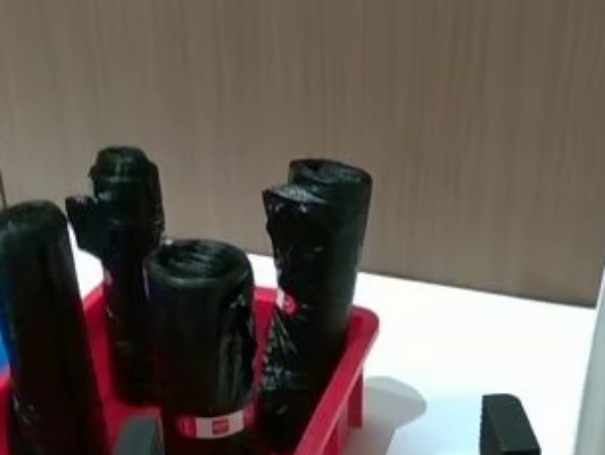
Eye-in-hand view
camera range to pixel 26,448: 39.6 centimeters.
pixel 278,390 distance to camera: 43.6 centimeters.
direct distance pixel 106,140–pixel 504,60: 34.6 centimeters.
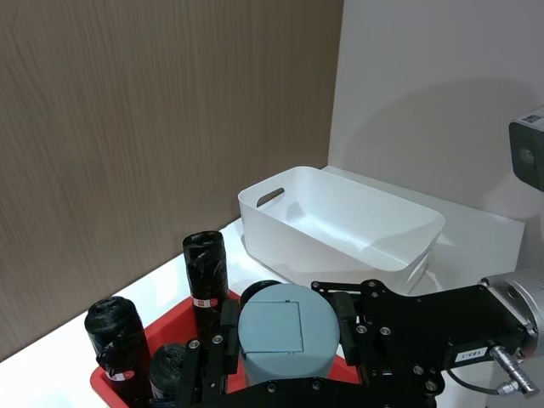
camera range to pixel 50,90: 37.0 centimeters.
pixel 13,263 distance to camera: 39.5 centimeters.
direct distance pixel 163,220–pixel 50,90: 25.4 centimeters.
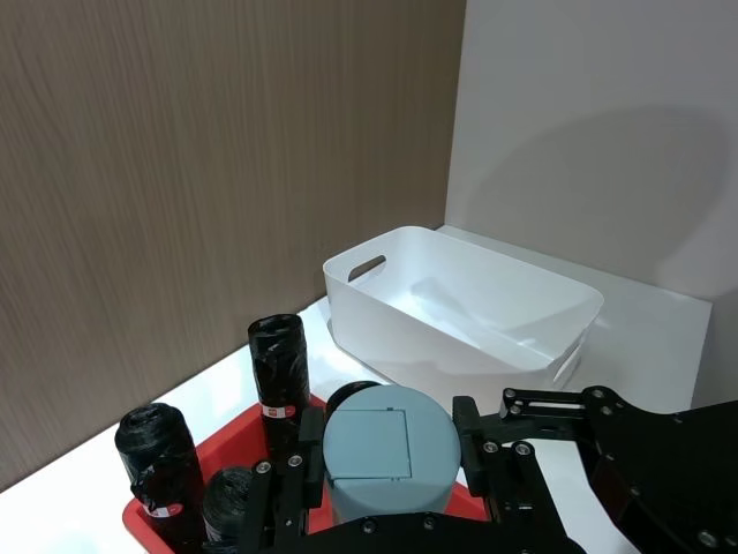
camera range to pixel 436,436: 16.5 centimeters.
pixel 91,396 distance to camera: 46.1 centimeters.
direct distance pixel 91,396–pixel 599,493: 46.9 centimeters.
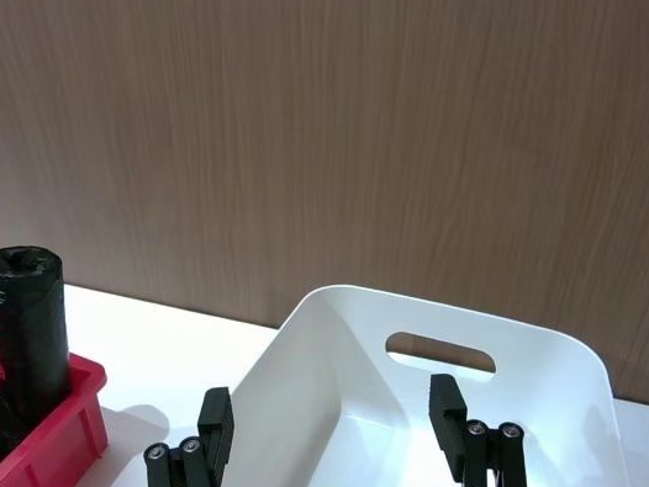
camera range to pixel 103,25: 39.9 centimeters.
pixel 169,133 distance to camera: 42.8 centimeters.
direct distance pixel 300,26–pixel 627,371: 38.5 centimeters.
